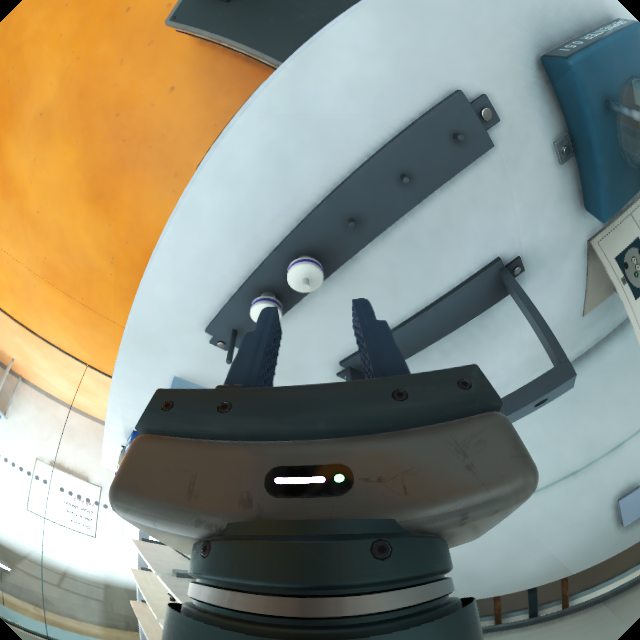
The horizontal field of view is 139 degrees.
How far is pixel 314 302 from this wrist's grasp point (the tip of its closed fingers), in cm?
8.5

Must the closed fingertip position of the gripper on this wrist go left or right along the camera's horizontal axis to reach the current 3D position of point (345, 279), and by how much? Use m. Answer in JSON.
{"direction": "right", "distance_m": 0.025}

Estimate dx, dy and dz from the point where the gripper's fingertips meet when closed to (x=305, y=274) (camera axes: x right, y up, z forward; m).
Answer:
(-0.008, 0.030, 0.023)

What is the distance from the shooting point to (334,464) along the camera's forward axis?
51mm

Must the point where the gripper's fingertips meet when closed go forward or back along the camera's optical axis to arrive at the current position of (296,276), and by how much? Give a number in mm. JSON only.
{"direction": "forward", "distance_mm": 24}

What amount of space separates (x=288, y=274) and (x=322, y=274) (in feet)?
0.081

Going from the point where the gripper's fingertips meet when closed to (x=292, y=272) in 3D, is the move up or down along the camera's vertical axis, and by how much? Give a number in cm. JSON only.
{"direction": "up", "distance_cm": 3.2}

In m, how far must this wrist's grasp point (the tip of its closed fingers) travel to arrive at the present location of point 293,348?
0.141

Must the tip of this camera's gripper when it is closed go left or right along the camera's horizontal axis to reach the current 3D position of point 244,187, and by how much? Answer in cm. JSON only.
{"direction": "left", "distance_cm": 5.0}

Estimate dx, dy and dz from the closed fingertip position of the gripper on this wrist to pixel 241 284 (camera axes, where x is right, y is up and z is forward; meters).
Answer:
(-0.067, 0.029, 0.062)

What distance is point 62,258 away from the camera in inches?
41.39

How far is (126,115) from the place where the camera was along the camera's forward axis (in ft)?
2.071

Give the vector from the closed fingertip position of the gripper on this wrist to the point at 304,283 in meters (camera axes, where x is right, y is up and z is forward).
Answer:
(-0.008, 0.023, 0.020)

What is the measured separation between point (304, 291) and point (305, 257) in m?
0.027

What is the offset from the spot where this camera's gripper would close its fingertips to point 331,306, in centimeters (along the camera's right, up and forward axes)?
(1.4, 1.1, 8.9)

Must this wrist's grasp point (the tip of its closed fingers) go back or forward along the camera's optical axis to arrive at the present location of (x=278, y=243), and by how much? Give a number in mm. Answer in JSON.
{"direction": "forward", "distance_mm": 35}

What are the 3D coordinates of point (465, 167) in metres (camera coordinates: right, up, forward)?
(0.105, 0.110, 0.147)

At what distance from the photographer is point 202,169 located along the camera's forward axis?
14.8cm

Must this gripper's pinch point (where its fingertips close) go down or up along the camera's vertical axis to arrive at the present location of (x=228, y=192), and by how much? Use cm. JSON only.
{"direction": "up", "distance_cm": 8.8}

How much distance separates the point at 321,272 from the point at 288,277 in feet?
0.080
